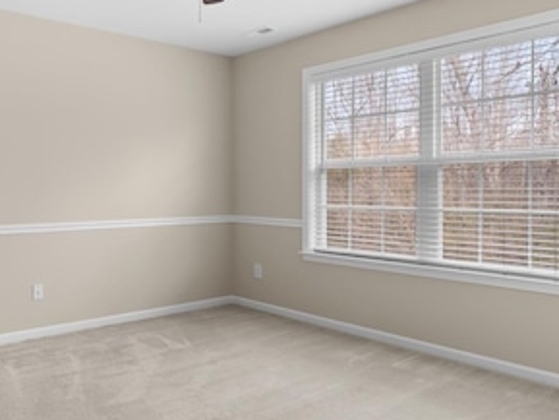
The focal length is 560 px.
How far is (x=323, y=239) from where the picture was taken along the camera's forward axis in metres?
4.80

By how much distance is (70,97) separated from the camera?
166 inches

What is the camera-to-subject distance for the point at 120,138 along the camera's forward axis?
4559 millimetres

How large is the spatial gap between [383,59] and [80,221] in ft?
8.71

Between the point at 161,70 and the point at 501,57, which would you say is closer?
the point at 501,57

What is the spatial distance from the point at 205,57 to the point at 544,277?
3.37 meters

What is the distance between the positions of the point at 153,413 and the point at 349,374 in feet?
4.22

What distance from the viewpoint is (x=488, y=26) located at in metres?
3.68

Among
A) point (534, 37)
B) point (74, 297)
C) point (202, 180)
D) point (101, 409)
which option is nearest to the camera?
point (101, 409)

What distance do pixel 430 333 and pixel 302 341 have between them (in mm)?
893

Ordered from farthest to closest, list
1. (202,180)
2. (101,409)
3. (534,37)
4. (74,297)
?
(202,180), (74,297), (534,37), (101,409)

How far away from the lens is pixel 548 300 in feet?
11.4

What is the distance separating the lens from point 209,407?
2.92m

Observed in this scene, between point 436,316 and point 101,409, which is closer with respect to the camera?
point 101,409

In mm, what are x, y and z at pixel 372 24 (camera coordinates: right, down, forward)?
(670, -1401, 4312)

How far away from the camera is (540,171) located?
355 cm

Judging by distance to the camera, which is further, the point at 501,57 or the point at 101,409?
the point at 501,57

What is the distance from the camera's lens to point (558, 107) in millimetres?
3467

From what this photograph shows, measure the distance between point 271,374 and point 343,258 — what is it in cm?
137

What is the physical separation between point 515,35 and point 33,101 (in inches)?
130

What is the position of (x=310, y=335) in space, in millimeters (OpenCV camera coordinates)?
(212, 973, 4383)

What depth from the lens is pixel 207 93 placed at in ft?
17.2

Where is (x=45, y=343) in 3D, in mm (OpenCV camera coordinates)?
(-1731, 982, 3895)
